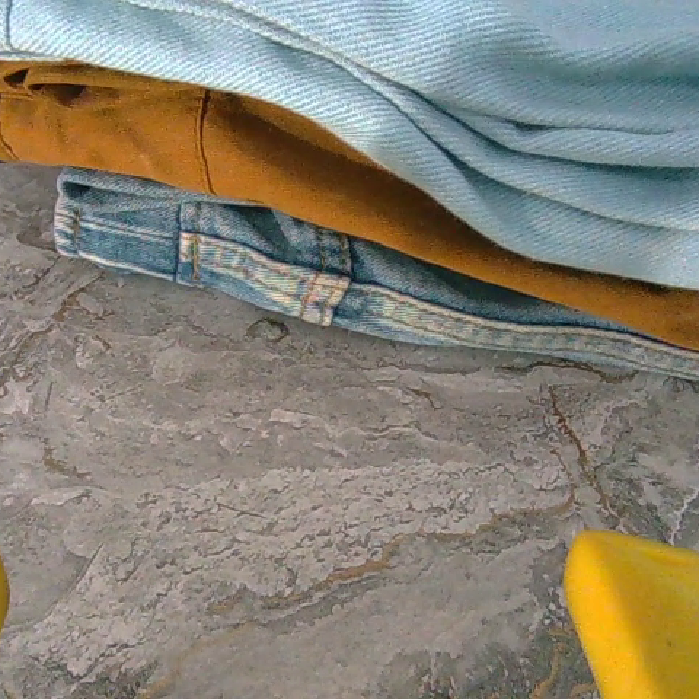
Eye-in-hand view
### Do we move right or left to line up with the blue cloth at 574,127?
Right

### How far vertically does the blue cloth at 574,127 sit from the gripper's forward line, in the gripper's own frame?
63 millimetres up

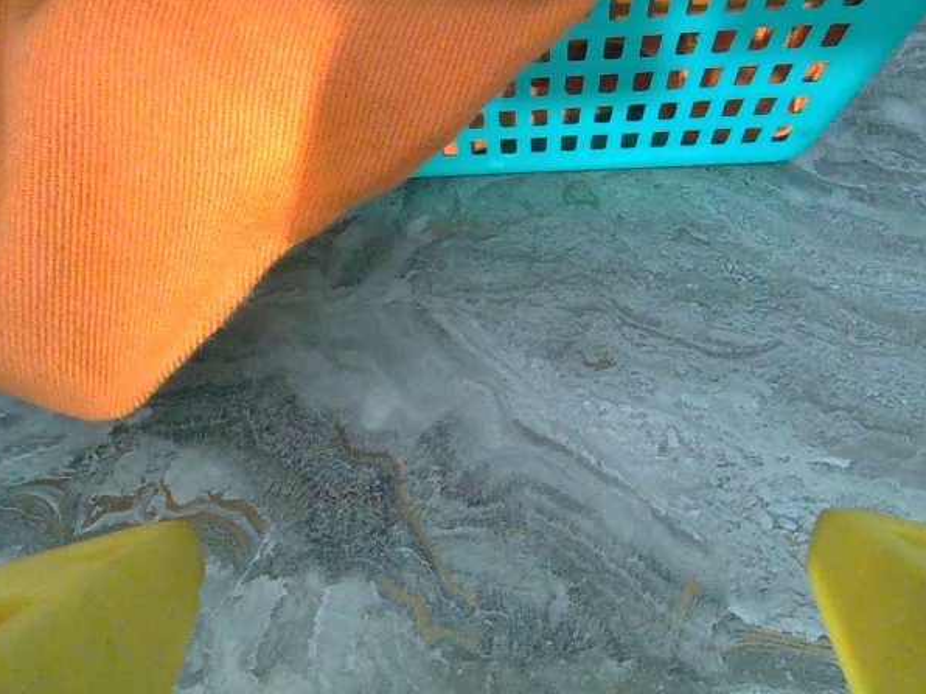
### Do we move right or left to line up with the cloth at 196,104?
Left

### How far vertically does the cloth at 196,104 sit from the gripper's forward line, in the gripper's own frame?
59 millimetres up

